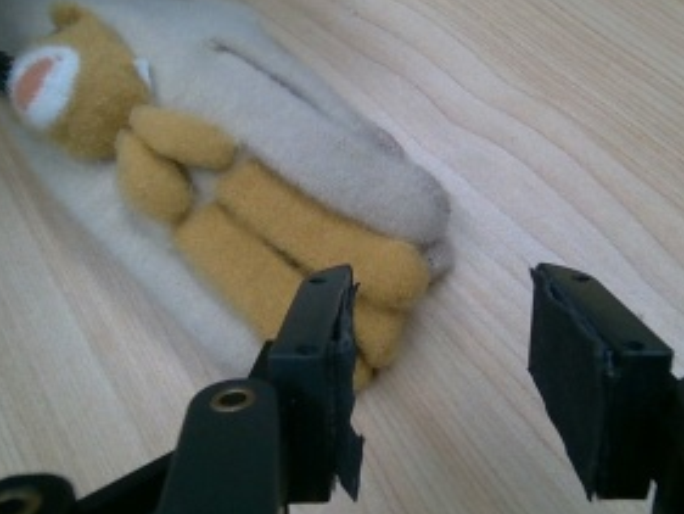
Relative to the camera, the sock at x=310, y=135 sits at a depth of 15.8cm.
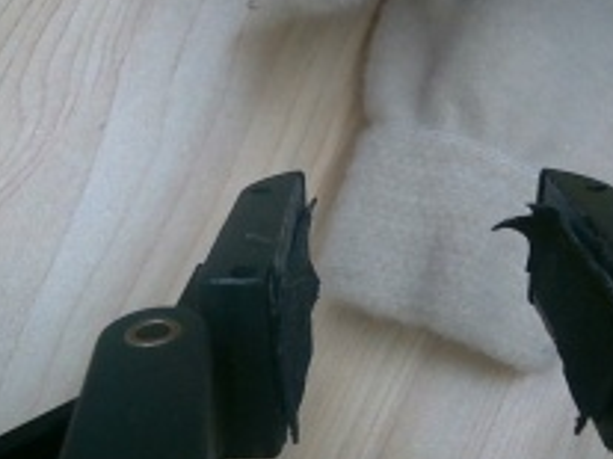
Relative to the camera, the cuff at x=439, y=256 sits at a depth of 16.4cm.
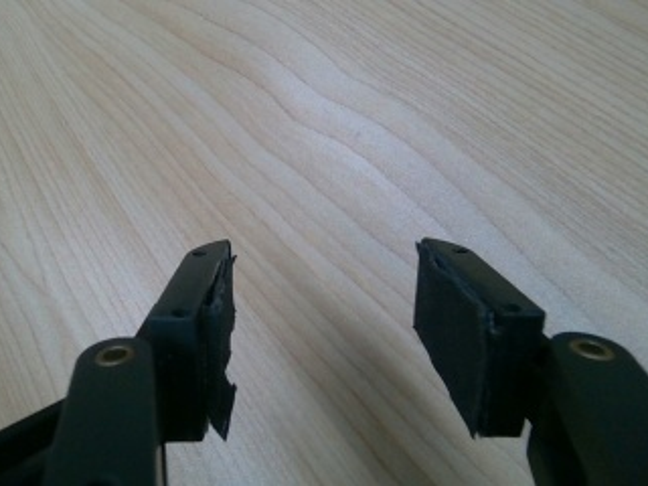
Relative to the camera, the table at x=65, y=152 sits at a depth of 16.6cm.
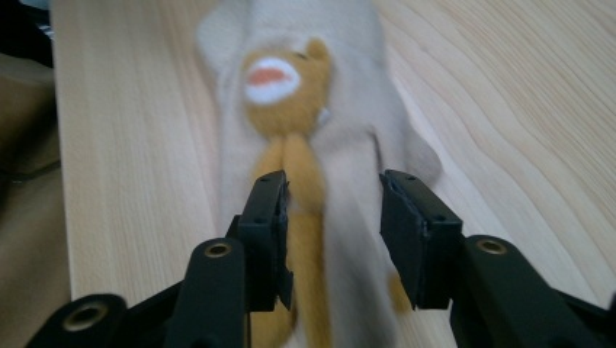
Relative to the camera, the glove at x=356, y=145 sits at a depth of 12.3cm.
